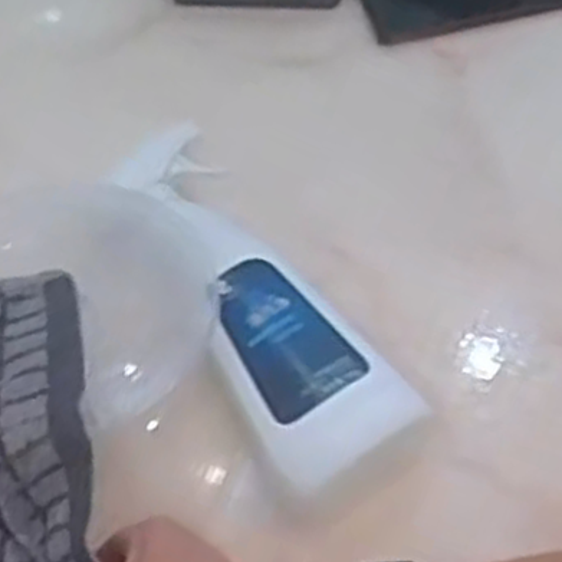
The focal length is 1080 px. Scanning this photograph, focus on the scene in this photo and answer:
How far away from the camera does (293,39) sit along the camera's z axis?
2.673 feet

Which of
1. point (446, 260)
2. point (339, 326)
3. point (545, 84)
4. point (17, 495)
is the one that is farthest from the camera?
point (545, 84)

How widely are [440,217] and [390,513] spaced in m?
0.208

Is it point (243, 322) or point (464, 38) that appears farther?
point (464, 38)

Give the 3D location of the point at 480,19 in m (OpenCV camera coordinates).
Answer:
(0.149, -0.196, 0.816)

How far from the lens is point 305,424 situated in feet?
1.850

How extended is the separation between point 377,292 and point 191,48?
10.38 inches

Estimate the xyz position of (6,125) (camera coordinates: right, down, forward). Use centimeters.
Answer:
(-20.1, -11.3, 78.7)

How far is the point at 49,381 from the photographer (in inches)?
20.67

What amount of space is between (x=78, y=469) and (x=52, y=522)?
3.2 cm

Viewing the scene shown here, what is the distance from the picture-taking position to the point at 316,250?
68.1cm

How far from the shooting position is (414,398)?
56.9 cm

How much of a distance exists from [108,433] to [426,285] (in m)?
0.214

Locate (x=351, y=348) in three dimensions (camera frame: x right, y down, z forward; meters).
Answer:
(0.038, 0.037, 0.590)

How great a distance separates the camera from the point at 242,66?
78.8cm

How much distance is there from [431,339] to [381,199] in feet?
0.363

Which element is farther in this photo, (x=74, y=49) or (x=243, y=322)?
(x=74, y=49)

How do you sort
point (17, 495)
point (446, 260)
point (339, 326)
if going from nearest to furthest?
point (17, 495) < point (339, 326) < point (446, 260)

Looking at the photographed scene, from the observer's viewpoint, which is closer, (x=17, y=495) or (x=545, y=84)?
(x=17, y=495)

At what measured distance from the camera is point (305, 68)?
2.589ft

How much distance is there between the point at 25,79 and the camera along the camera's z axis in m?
0.806

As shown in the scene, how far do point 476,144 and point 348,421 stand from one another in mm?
265

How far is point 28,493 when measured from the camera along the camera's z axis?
0.507m
